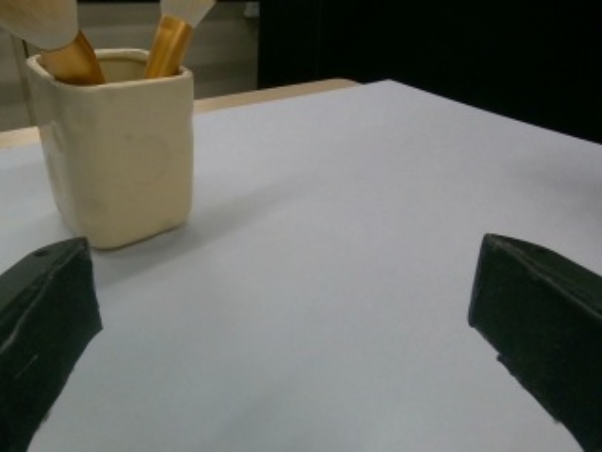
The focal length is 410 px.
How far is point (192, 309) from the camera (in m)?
0.233
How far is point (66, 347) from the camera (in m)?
0.078
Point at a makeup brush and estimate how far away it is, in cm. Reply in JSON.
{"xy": [174, 44], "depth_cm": 24.1}
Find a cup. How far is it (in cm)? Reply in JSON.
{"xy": [117, 125], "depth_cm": 22.2}
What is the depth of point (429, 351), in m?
0.221
